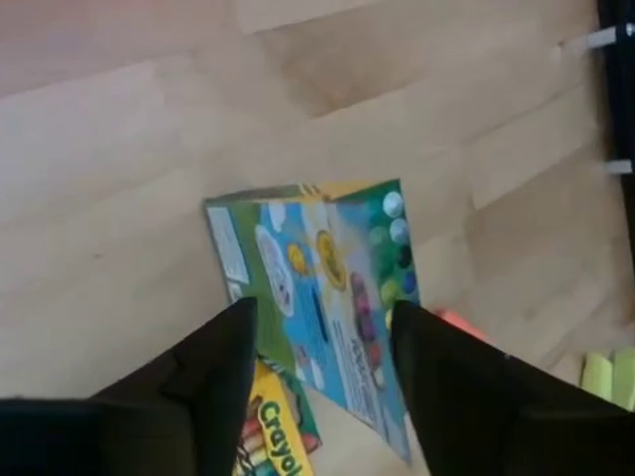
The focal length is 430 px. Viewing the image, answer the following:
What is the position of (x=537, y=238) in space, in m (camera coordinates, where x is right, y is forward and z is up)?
(0.169, 0.344, -0.001)

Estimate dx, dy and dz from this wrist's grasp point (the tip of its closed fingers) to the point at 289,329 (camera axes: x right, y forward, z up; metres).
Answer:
(-0.012, 0.047, -0.013)

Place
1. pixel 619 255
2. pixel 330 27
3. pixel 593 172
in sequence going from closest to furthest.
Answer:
1. pixel 330 27
2. pixel 593 172
3. pixel 619 255

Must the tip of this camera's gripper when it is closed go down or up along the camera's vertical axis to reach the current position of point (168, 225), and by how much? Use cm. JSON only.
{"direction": "up", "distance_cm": 2.6}

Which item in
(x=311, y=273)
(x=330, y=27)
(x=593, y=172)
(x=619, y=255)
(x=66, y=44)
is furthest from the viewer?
(x=619, y=255)

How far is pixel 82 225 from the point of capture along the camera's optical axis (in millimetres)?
169

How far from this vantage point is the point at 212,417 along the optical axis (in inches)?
2.55

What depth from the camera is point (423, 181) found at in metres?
0.27

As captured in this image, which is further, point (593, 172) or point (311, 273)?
point (593, 172)

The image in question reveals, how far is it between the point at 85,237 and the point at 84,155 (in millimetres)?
34

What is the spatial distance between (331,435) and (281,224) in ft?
0.53

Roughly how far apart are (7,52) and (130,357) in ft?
0.43

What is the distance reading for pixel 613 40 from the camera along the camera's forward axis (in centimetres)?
35.6

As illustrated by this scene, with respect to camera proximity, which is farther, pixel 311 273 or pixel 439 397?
pixel 311 273

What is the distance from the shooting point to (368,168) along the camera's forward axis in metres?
0.25

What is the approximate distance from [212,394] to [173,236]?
13.8cm

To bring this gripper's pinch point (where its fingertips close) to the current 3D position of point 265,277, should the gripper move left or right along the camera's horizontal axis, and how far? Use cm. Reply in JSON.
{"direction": "left", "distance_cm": 2.1}

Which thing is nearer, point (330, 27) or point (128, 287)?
point (128, 287)

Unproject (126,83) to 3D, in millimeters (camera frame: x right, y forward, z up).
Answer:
(-81, 175, 65)

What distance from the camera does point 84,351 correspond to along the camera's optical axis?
0.564 ft

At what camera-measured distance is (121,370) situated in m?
0.18

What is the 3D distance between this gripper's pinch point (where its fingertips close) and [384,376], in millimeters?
25

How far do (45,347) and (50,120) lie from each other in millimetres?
91

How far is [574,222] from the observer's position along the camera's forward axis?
372 millimetres

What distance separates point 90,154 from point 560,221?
0.35 metres

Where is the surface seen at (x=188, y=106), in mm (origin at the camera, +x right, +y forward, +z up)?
(-59, 190, 60)

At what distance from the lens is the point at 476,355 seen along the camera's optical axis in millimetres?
76
